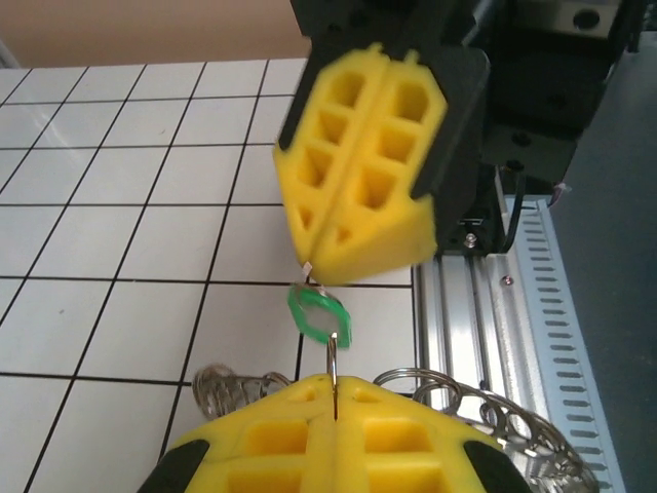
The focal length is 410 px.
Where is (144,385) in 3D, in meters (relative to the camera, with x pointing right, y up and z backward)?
(-0.157, -0.118, -0.347)

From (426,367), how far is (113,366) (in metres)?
0.274

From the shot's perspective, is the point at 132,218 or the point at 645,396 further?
the point at 132,218

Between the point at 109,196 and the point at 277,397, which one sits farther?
the point at 109,196

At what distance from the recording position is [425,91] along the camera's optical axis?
4.14 inches

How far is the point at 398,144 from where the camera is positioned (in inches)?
4.33

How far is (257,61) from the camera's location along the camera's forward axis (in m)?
0.620

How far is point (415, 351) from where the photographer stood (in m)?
0.344

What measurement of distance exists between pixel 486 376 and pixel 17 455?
15.07 inches

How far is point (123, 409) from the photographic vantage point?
0.337 metres

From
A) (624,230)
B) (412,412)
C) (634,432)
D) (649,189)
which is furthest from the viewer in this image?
(649,189)

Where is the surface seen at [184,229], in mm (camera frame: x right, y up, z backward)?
(-155, 21, -442)

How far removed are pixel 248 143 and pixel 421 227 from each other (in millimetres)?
441

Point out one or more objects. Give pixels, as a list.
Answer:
- keys [319, 313]

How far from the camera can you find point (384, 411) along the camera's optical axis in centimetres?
7.3

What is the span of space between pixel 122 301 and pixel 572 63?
1.328 ft

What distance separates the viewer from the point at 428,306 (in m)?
0.362

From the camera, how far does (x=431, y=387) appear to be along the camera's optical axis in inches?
12.67
